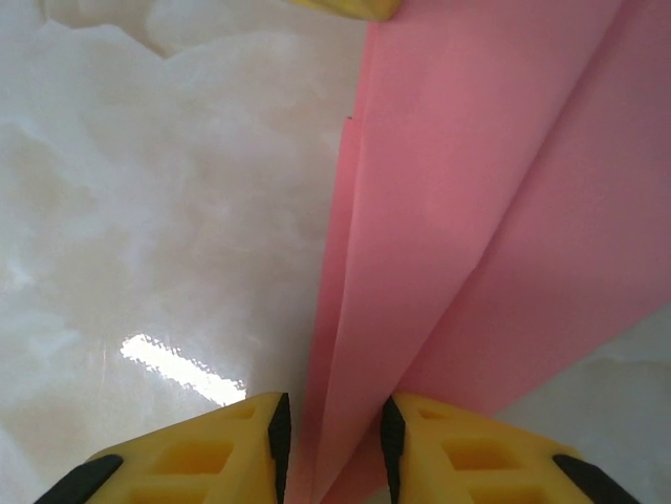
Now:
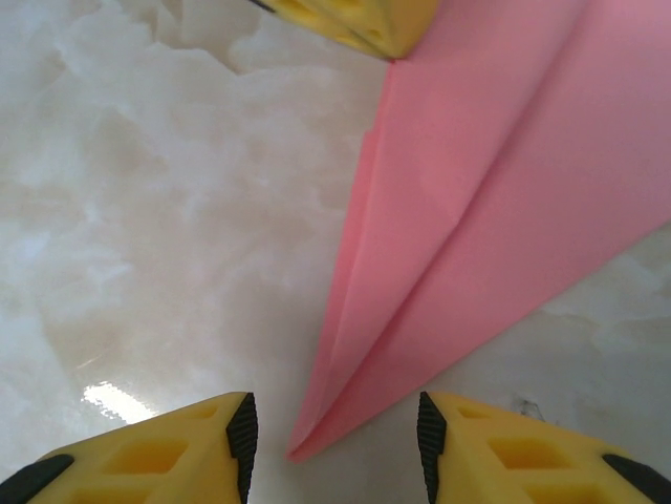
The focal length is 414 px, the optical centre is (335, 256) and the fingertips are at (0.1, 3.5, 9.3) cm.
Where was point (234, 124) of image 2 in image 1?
[171, 131]
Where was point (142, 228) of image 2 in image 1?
[81, 284]
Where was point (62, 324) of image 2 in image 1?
[14, 407]
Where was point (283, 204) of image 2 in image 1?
[252, 239]
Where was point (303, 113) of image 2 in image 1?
[262, 107]
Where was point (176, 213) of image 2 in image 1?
[119, 263]
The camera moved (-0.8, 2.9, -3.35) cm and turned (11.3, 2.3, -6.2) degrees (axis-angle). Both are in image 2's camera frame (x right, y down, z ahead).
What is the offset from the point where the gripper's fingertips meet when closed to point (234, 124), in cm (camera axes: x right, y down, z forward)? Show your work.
Match in image 1: (171, 131)
Lens distortion: small
With the camera's turn undone = (171, 131) rotated by (-11.3, -2.3, 6.2) degrees = (169, 198)
Parallax in y = 198 - 124 = 74 px
Pixels from centre = 198 - 256 = -58 px
Depth = (focal length · move down - pixels from centre · move ahead) / parallax = (414 · 2.9 - (-58) · (-3.35)) / 74 = (1200.6 - 194.3) / 74 = 1006.3 / 74 = 13.6 cm
Right of the camera = (x - centre x) · depth / focal length = (234 - 335) · 13.6 / 414 = -3.3 cm
Down from the camera = (y - centre y) · depth / focal length = (124 - 256) · 13.6 / 414 = -4.3 cm
Offset = (right, down, depth) - fingertips = (-3.3, -4.3, 13.6) - (0.1, 3.5, 9.3) = (-3.4, -7.8, 4.3) cm
Between the fingers? no
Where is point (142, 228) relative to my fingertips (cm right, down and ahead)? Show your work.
Match in image 1: (81, 284)
Lens distortion: small
With the camera's turn undone = (81, 284) rotated by (-11.3, -2.3, 6.2) degrees = (44, 339)
Parallax in y = 339 - 228 = 111 px
Pixels from centre = 339 - 256 = 83 px
Depth = (focal length · move down - pixels from centre · move ahead) / parallax = (414 · 2.9 - 83 · (-3.35)) / 111 = (1200.6 - (-278.05)) / 111 = 1478.65 / 111 = 13.3 cm
Right of the camera = (x - centre x) · depth / focal length = (142 - 335) · 13.3 / 414 = -6.2 cm
Down from the camera = (y - centre y) · depth / focal length = (228 - 256) · 13.3 / 414 = -0.9 cm
Offset = (right, down, depth) - fingertips = (-6.2, -0.9, 13.3) - (0.1, 3.5, 9.3) = (-6.3, -4.4, 4.0) cm
Between the fingers? no
